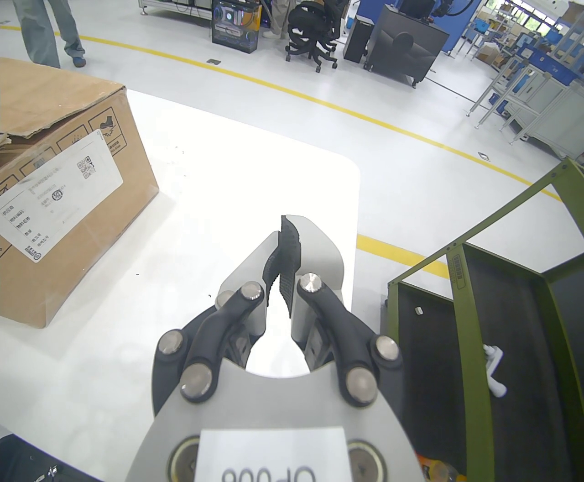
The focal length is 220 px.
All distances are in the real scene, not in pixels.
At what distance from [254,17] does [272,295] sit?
305.6 centimetres

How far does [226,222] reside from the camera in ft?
1.162

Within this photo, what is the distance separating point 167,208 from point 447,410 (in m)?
1.028

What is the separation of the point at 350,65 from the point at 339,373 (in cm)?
358.4

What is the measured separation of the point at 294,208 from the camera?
397 mm

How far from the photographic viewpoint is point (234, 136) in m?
0.479

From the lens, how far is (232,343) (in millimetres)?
76

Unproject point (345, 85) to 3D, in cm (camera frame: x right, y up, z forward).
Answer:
(69.2, 164.0, 235.0)

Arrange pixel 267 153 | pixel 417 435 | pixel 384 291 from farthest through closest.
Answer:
1. pixel 384 291
2. pixel 417 435
3. pixel 267 153

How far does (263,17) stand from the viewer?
2741mm

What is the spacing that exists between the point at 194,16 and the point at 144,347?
4028 millimetres

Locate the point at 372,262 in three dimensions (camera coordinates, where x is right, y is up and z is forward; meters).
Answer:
(0.470, -0.154, 1.146)

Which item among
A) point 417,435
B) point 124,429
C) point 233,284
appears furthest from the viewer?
point 417,435

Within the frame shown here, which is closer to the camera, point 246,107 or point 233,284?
point 233,284

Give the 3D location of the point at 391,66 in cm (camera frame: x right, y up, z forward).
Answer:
(140.1, 215.1, 267.9)

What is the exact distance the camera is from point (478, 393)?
425mm

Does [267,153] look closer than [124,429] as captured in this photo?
No

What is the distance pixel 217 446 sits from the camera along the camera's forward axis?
1.84 inches

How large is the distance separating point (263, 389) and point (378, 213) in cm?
144.0

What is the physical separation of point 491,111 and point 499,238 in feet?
6.673

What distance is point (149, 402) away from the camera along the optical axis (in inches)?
8.54

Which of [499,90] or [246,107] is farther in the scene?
[499,90]

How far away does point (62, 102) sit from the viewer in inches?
7.62
